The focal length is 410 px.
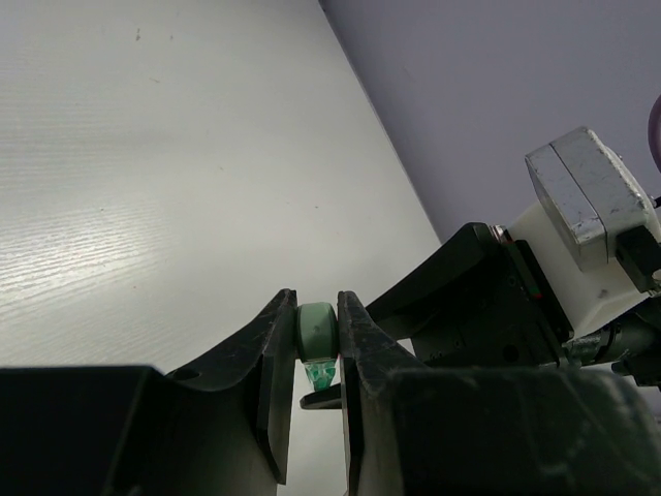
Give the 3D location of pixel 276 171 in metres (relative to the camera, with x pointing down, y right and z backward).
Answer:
(-0.100, -0.069, -0.490)

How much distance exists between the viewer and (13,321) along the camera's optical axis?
0.250m

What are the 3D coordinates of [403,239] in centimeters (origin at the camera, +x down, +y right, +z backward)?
(-2.4, 11.4, -66.3)

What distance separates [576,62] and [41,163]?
72.9cm

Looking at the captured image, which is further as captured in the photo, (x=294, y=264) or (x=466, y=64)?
(x=466, y=64)

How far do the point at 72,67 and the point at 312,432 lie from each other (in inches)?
15.24

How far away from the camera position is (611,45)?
1.981 feet

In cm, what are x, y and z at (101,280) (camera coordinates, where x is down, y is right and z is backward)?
(2.0, -17.1, -29.7)

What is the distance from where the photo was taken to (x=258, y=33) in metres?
0.575

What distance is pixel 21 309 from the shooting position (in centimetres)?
25.5

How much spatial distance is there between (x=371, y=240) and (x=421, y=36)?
433 mm

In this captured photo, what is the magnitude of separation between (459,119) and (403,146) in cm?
12.2

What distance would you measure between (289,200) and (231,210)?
3.56 inches

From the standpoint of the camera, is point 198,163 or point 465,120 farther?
point 465,120

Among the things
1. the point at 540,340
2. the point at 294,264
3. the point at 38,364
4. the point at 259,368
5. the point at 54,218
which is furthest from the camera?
the point at 294,264

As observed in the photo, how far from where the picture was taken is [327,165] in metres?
0.579

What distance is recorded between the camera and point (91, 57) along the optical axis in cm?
36.0

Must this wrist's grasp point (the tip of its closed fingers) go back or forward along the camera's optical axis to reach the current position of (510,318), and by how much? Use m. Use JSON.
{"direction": "forward", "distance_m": 0.027}

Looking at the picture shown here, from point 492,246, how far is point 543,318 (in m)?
0.038

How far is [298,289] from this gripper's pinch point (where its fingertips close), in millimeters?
297

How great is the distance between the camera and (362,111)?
726mm

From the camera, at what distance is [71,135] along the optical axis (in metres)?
0.320

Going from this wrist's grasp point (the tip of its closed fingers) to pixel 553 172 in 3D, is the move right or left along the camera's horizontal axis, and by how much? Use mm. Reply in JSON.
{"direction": "right", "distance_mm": 81}

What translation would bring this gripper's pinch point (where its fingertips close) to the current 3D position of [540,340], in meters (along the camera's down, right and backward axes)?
(0.018, 0.087, -0.007)

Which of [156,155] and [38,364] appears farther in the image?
[156,155]

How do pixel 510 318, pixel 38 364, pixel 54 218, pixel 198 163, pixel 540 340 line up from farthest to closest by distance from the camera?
pixel 198 163
pixel 54 218
pixel 38 364
pixel 510 318
pixel 540 340

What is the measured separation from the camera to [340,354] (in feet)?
0.284
